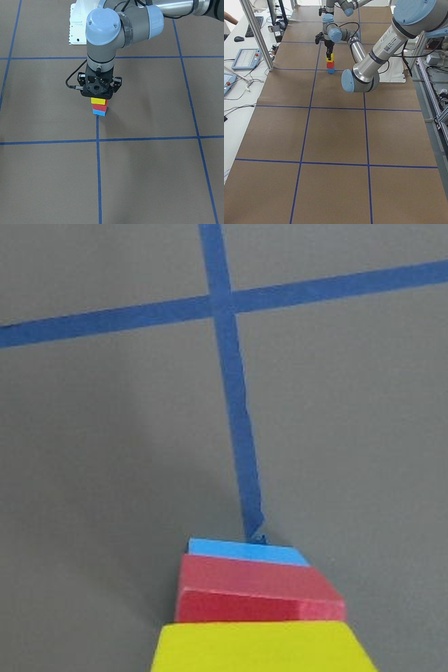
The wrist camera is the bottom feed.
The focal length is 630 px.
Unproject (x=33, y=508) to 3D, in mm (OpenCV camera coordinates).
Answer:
(-85, 27, 281)

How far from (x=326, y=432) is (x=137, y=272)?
111 mm

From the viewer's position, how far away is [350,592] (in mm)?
293

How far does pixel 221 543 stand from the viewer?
0.924 feet

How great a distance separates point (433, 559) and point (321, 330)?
118 millimetres

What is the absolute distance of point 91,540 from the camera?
0.283m

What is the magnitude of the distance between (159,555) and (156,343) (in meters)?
0.095

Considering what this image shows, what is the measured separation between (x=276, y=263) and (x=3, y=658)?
21.5cm

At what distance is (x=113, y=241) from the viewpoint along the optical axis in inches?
10.88

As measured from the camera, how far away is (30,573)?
0.926 feet

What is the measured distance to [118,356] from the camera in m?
0.279

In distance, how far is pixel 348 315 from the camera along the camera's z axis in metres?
0.285

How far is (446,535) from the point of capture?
29.4 cm

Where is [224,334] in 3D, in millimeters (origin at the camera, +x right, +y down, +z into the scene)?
(0, -51, 282)

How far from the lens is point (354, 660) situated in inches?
6.01

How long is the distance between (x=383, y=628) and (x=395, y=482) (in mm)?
67

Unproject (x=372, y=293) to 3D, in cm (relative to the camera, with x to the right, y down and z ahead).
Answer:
(6.8, -7.0, 28.5)

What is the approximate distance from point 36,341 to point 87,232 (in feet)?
0.175
